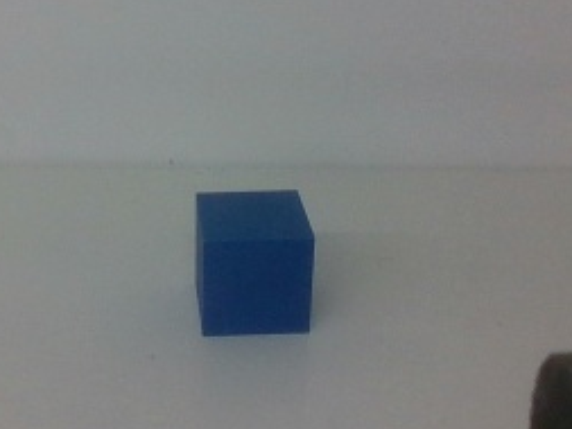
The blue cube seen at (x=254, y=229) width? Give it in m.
0.05

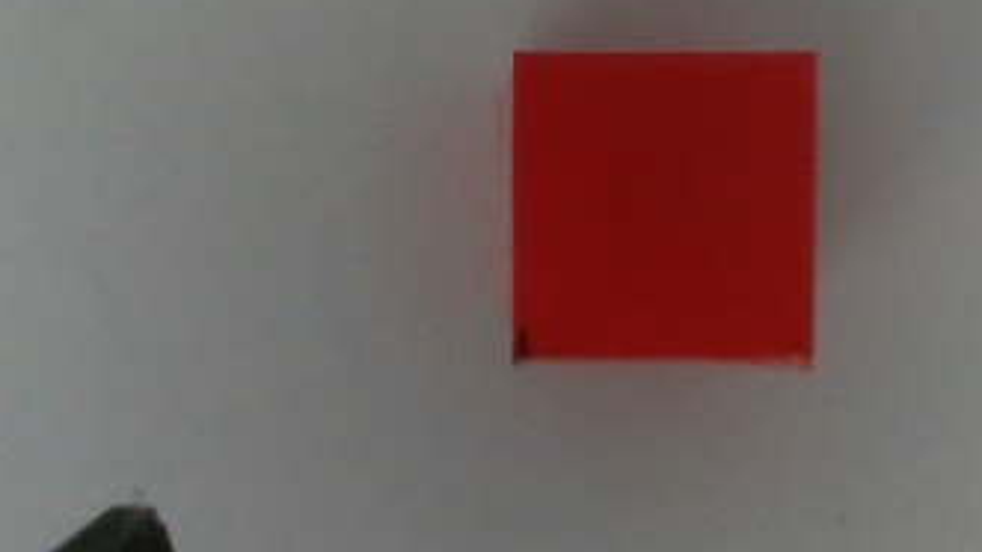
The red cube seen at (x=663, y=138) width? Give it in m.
0.05

